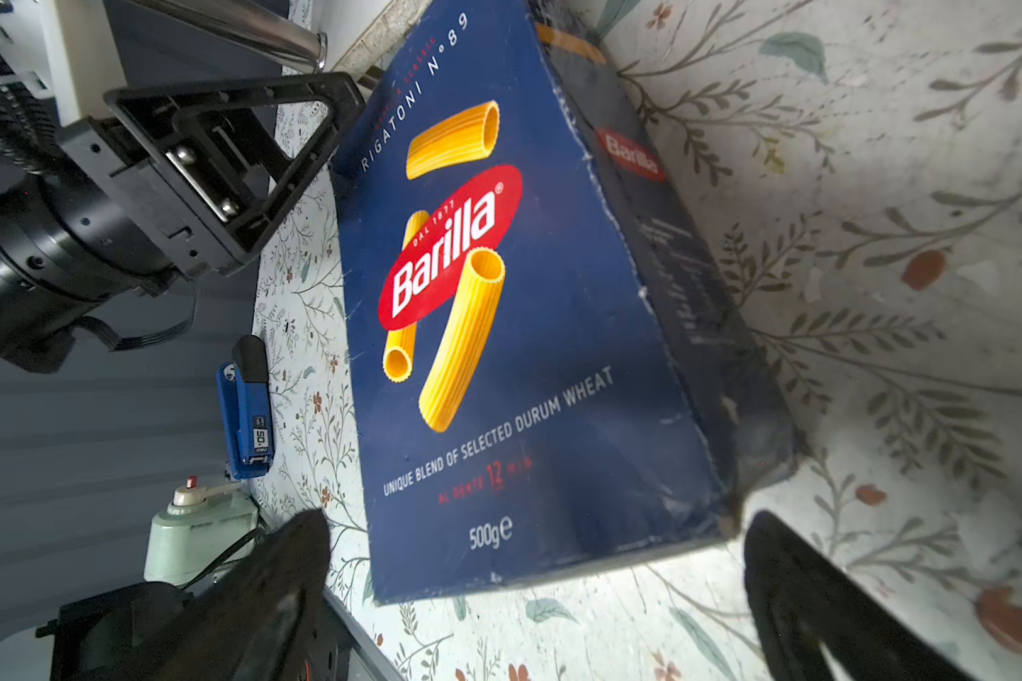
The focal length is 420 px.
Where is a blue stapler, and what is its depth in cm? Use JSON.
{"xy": [241, 377], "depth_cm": 47.3}
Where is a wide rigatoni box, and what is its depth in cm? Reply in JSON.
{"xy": [564, 391], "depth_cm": 10.8}
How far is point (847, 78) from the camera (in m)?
0.132
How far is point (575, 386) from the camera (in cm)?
10.5
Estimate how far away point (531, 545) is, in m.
0.108
